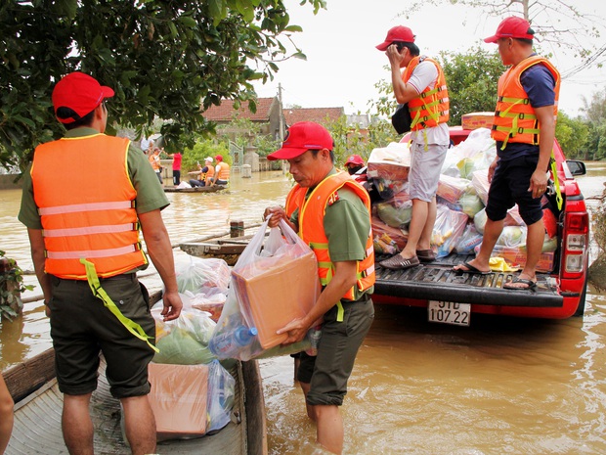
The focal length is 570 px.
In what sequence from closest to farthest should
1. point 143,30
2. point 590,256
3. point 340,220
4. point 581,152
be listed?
1. point 340,220
2. point 143,30
3. point 590,256
4. point 581,152

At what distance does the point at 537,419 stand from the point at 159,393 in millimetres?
2406

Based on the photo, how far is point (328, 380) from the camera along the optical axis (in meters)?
2.87

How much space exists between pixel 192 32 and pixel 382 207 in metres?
2.49

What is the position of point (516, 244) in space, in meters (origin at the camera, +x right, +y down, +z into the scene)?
(1.89, 0.15, 5.06)

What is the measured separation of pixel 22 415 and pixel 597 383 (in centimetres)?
389

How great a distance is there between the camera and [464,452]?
337 centimetres

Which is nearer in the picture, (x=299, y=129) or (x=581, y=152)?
(x=299, y=129)

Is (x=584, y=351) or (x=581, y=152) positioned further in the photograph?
(x=581, y=152)

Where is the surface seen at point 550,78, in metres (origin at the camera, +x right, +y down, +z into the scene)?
(1.84, -1.11, 4.25)

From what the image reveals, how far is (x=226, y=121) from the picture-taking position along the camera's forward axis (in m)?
45.3

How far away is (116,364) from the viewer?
2.76 m

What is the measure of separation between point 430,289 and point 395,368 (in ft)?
2.35

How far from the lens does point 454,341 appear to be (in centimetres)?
520

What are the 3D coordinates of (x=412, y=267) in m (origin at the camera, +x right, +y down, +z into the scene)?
(0.96, 0.35, 5.02)

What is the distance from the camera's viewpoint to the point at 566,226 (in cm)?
443

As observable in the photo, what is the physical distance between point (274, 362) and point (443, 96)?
2778 millimetres

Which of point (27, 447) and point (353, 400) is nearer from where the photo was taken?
point (27, 447)

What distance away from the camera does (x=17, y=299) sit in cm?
642

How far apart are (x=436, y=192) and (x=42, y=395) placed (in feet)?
12.2

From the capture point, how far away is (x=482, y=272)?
15.9 feet

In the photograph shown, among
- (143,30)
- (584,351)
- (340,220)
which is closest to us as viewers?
(340,220)

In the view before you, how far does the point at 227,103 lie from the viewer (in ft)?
164
